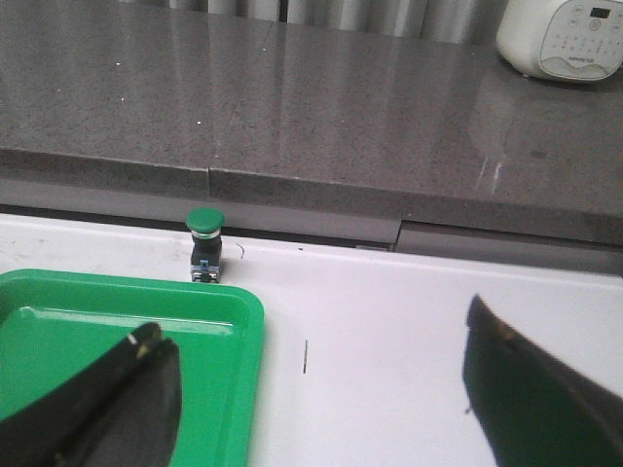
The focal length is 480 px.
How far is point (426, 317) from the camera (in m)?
0.505
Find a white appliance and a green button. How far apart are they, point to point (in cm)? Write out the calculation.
White appliance: at (552, 39), depth ≈ 80.0 cm
Green button: at (204, 219), depth ≈ 48.2 cm
Difference across the image ≈ 58.9 cm
Depth difference = 80.0 − 48.2 = 31.8 cm
Straight-line distance = √(difference across the image² + depth difference²) = √(58.9² + 31.8²) = 66.9 cm
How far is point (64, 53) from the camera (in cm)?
76.0
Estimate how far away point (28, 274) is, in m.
0.456
